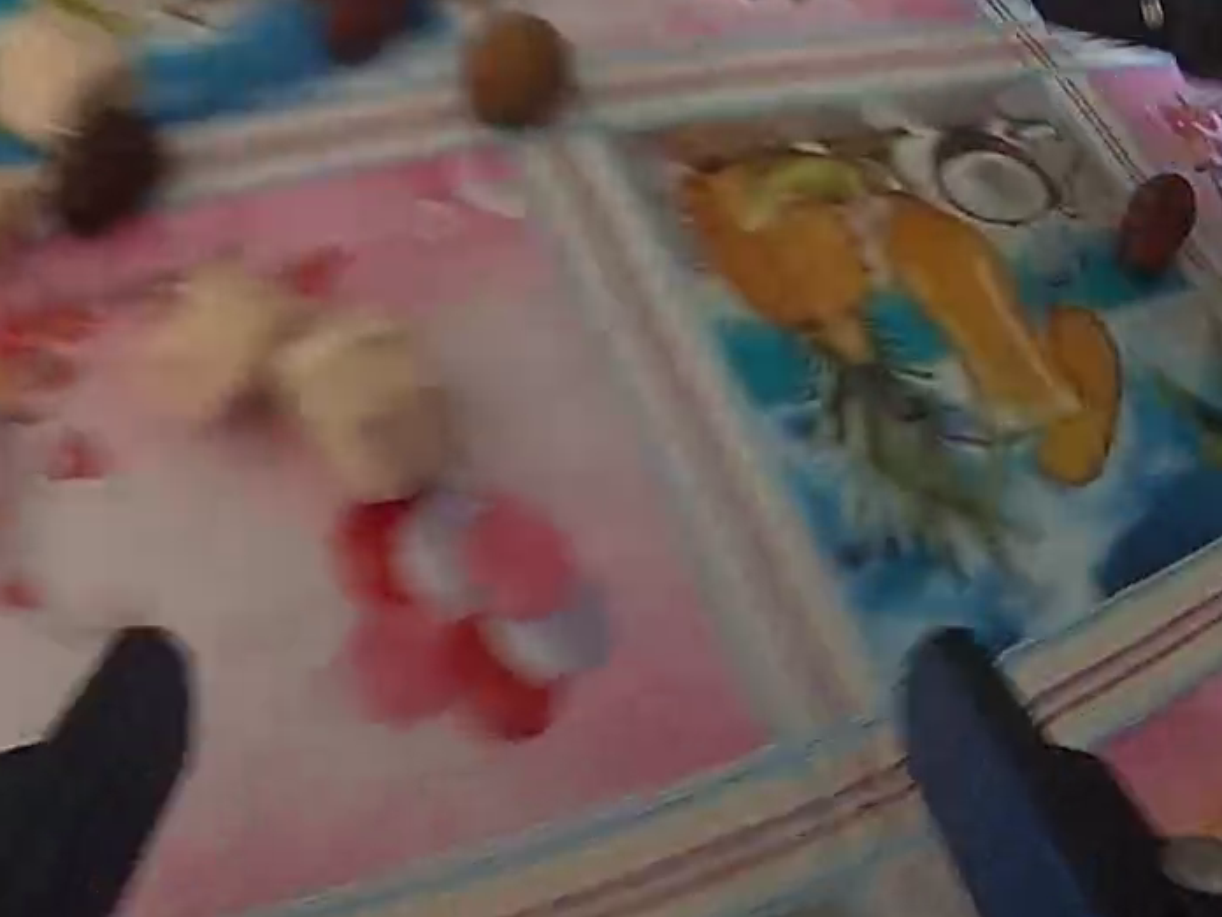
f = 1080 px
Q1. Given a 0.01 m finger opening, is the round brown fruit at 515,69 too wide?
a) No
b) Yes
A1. b

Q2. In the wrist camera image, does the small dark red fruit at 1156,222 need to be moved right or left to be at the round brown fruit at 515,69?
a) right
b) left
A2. b

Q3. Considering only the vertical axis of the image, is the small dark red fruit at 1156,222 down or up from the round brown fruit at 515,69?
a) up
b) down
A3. b

